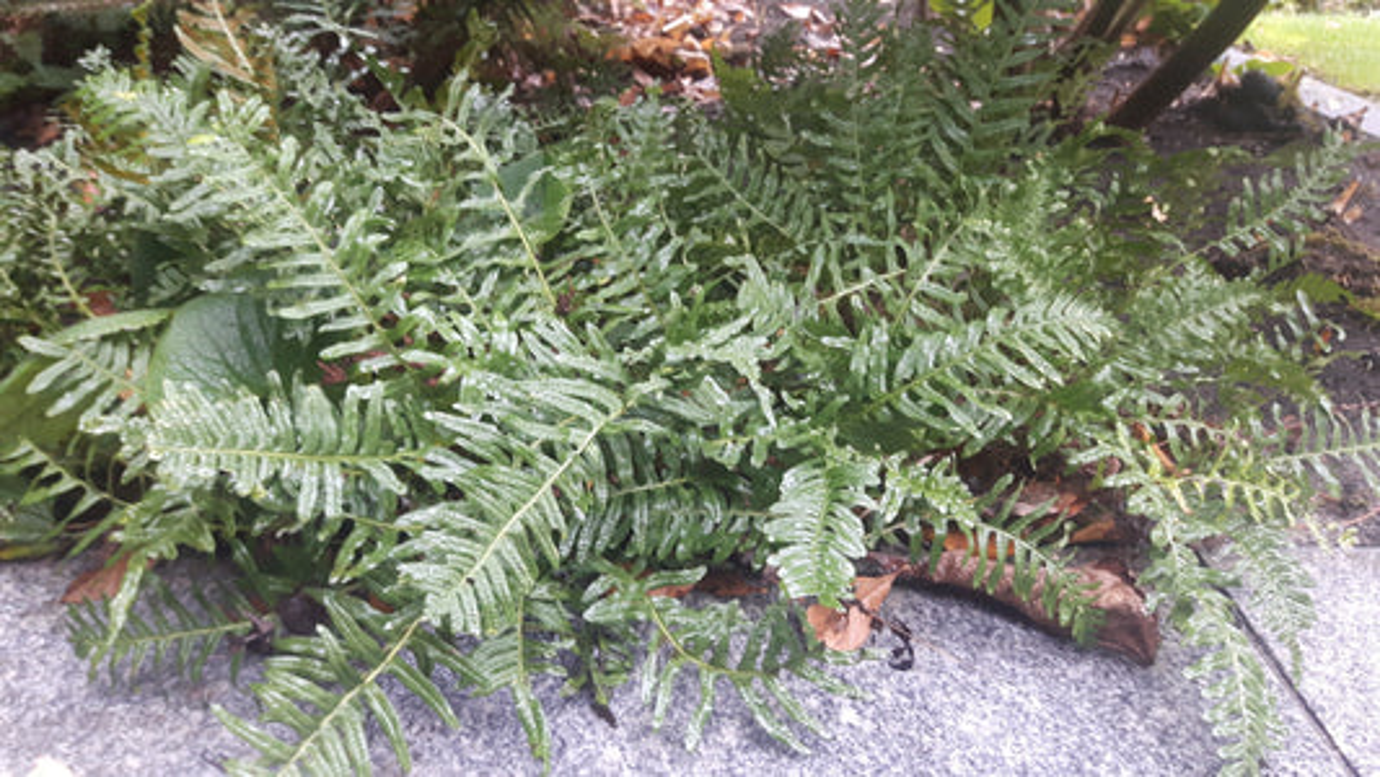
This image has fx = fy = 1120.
<question>Measure the width of the fern leaf @ (506, 503) from the image.</question>
<answer>8.5 cm.</answer>
<question>Does the fern frond @ (286, 444) fit in 4.5 cm of space side to side?</question>
<answer>No.</answer>
<question>Measure the straight-line distance from the brown debris @ (1106, 599) to the fern frond @ (286, 444).</question>
<answer>59.1 cm.</answer>
<question>farther from camera: the fern leaf @ (506, 503) or the brown debris @ (1106, 599)?</question>
<answer>The brown debris.</answer>
